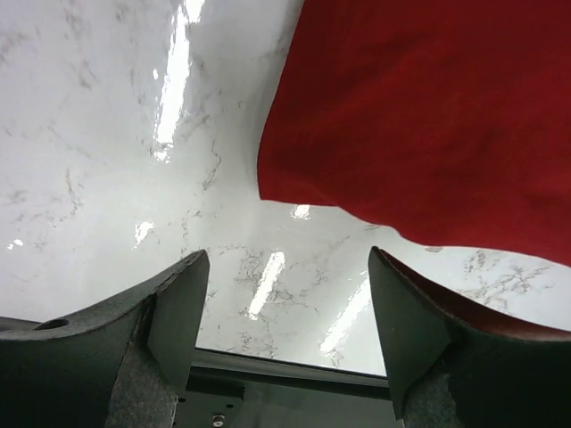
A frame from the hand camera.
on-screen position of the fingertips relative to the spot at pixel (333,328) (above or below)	Above
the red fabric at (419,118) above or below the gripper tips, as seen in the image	Above
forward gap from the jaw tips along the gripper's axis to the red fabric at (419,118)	5.9 cm
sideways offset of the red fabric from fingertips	Right 6.3 cm
